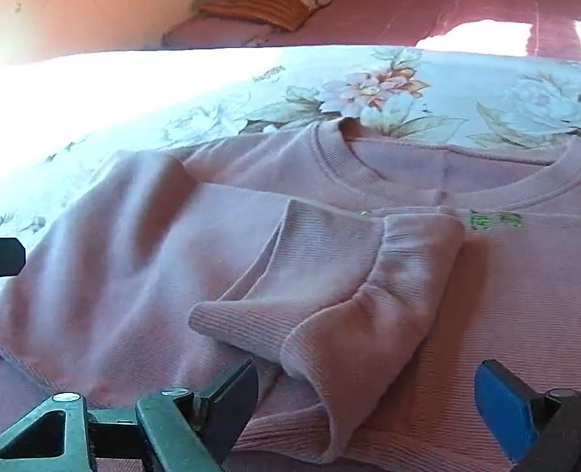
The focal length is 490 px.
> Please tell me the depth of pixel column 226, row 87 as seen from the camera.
49.7 cm
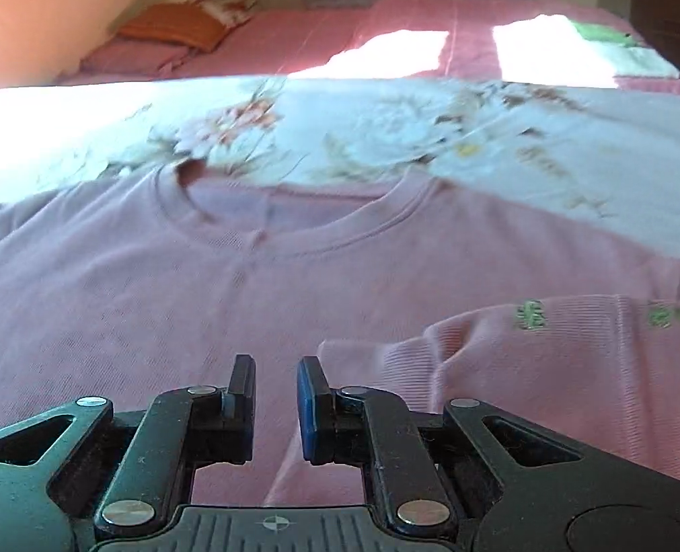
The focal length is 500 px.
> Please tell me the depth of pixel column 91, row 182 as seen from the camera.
36.9 cm
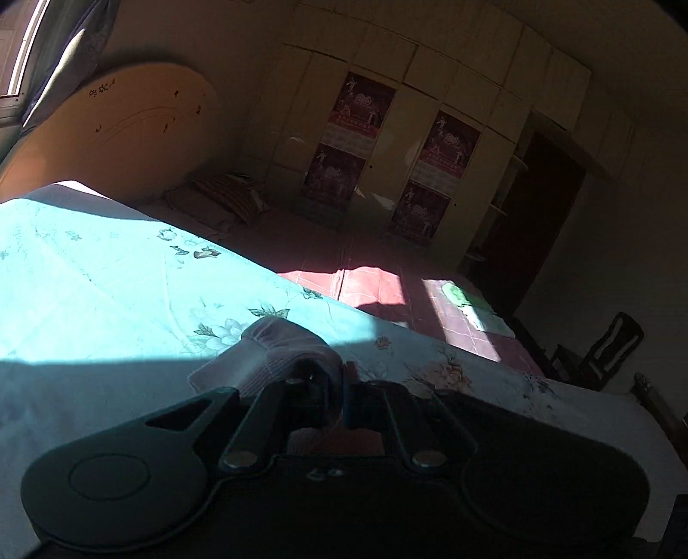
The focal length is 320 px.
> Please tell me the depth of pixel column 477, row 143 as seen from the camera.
224.6 cm
